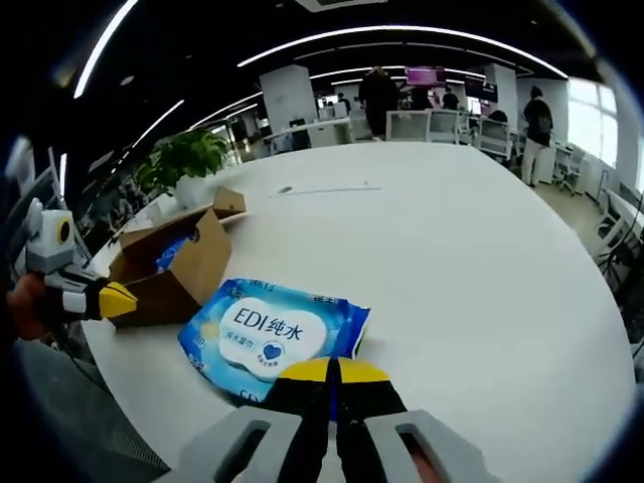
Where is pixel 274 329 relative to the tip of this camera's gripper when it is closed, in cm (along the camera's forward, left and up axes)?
(4.4, 6.1, -0.6)

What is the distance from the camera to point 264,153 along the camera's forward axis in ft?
13.77

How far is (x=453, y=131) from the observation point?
193.1 cm

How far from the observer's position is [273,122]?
454.0cm

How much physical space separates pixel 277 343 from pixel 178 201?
812mm

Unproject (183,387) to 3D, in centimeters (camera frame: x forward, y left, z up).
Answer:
(16.0, 16.3, -14.2)

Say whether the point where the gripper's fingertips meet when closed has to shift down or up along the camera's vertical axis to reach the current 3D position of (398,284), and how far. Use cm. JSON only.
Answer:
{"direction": "up", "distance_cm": 2.7}

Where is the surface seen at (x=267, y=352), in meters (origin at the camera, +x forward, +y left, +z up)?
(0.154, 0.052, -0.076)

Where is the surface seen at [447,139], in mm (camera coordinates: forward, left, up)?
(1993, -1382, 1435)

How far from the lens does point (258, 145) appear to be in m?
4.34

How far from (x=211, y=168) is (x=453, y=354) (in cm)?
87.9

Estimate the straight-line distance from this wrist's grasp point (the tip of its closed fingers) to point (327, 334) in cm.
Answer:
3.8

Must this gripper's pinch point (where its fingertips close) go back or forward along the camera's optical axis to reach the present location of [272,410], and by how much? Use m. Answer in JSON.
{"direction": "back", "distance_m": 0.071}

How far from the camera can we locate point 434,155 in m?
0.62

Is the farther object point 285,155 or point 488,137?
point 488,137

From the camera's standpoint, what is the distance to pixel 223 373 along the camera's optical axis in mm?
145

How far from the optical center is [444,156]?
61.2 centimetres

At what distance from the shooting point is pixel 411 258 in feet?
0.85

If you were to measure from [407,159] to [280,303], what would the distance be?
62.2cm

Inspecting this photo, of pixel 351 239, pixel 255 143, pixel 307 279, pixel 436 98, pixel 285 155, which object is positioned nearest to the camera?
pixel 307 279

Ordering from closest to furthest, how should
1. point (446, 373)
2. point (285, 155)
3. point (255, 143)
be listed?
point (446, 373) → point (285, 155) → point (255, 143)

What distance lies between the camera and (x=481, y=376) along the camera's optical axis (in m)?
0.13

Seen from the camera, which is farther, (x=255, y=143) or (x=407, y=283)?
(x=255, y=143)

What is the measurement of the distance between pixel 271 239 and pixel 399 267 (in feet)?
0.72

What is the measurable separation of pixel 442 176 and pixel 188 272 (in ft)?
1.84

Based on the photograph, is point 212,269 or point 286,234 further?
point 286,234

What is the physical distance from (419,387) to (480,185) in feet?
1.57
